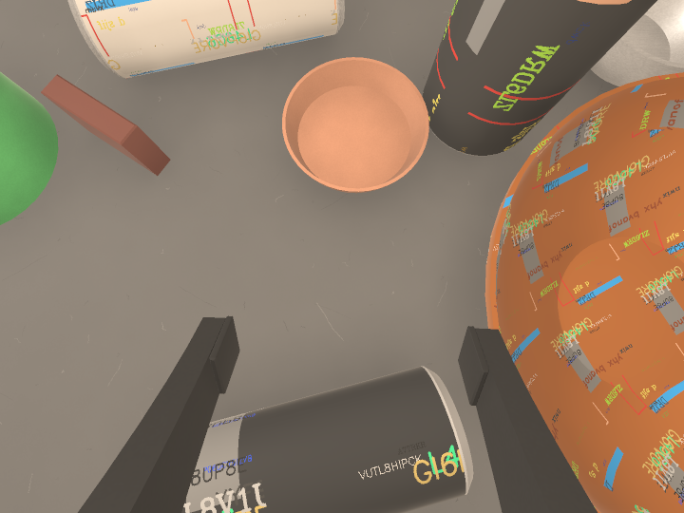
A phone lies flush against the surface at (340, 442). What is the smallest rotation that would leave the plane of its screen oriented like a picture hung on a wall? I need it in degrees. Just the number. 65
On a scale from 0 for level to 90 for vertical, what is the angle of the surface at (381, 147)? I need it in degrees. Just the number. 0
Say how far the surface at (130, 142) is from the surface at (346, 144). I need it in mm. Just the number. 111
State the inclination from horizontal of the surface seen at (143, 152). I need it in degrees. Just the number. 90
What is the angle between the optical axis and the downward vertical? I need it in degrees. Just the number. 11
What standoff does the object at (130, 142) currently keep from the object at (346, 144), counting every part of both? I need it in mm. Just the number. 67
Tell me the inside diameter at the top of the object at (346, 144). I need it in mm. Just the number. 76
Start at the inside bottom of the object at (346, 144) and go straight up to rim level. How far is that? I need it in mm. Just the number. 15
